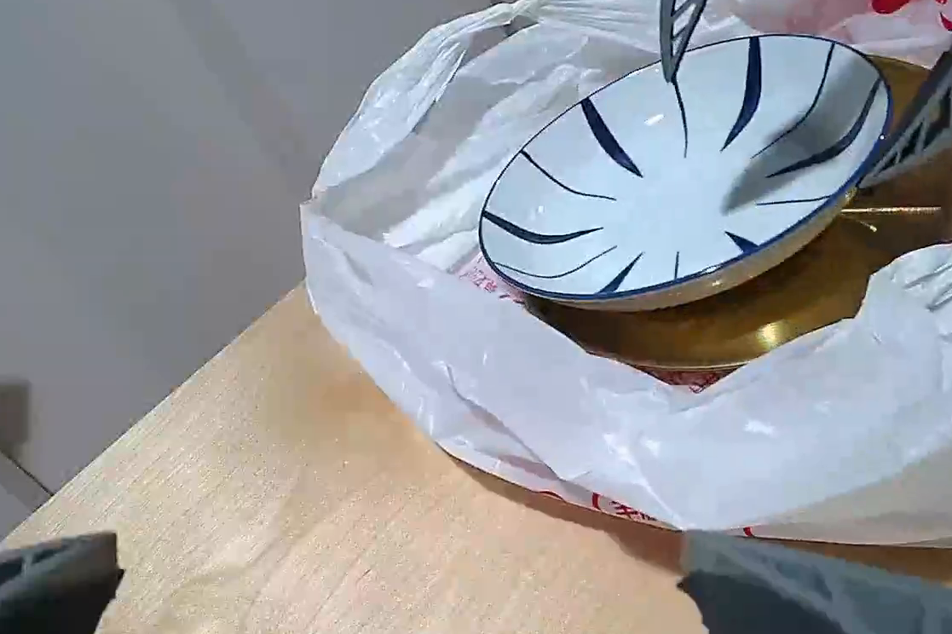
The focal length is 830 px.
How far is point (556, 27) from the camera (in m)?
0.464
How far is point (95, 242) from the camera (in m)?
1.566
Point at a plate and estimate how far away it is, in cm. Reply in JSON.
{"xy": [660, 190], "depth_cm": 42.6}
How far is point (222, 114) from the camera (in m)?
1.614
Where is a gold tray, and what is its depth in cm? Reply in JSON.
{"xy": [941, 202], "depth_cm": 34.0}
